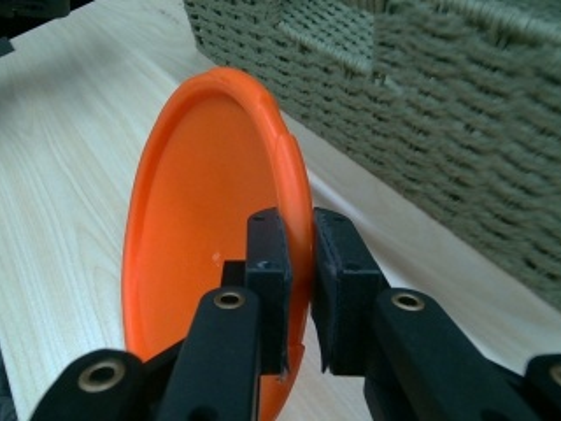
Of the point at [551, 55] and the point at [409, 230], the one in front from the camera's view is the point at [551, 55].
The point at [355, 179] appears at a camera distance of 25.9 centimeters.
The depth at the point at [58, 211] is 27.7 centimeters.
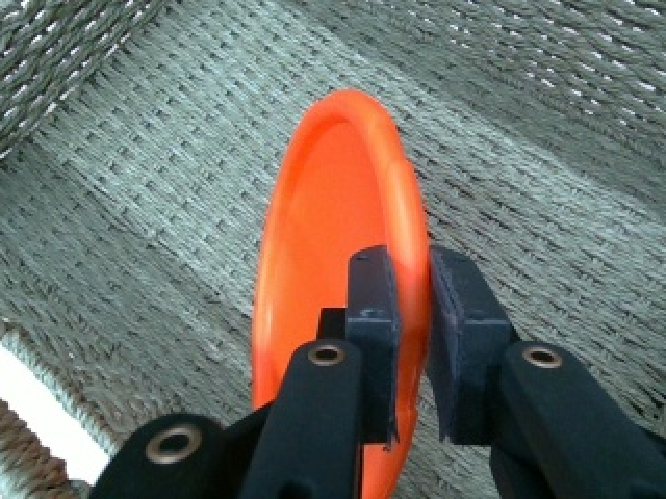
Of the point at [86, 163] and the point at [521, 67], the one in front from the camera's view is the point at [521, 67].
The point at [67, 269] appears at a camera distance of 26.7 centimeters.
The depth at the point at [498, 281] is 22.3 centimeters.
